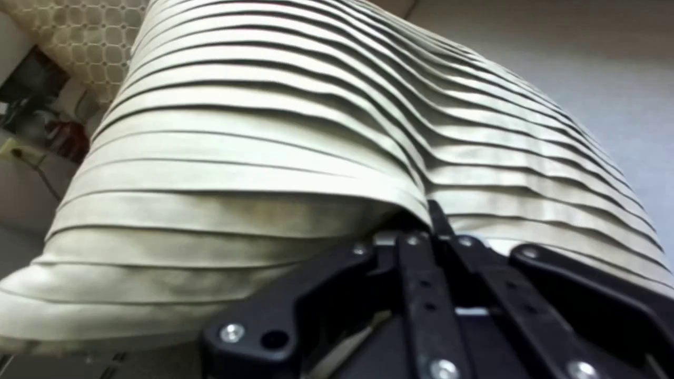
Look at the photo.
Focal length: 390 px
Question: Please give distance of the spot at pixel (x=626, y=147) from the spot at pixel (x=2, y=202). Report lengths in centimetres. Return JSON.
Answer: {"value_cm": 165.5}

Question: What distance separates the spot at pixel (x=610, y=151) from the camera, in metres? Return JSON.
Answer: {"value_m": 0.418}

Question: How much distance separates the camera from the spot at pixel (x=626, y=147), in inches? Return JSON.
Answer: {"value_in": 16.2}

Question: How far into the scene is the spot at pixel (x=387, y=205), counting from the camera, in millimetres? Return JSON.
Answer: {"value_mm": 136}

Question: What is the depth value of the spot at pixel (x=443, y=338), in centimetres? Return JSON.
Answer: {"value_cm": 7.6}

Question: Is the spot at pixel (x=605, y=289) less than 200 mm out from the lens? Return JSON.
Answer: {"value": true}

